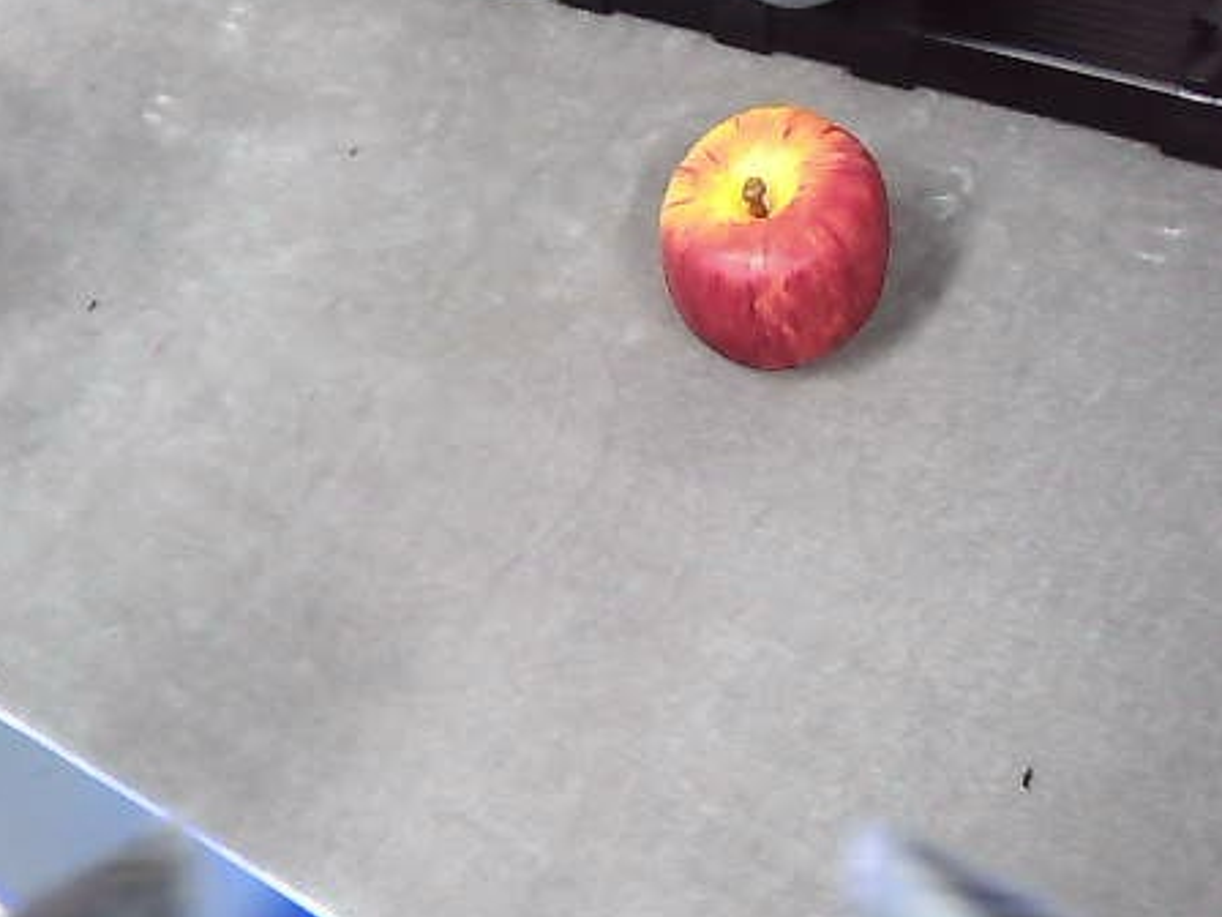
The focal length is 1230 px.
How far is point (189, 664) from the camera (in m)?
0.422
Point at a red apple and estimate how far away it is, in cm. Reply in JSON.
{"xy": [776, 238], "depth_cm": 35.3}
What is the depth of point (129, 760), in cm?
41.4
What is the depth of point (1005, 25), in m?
0.423
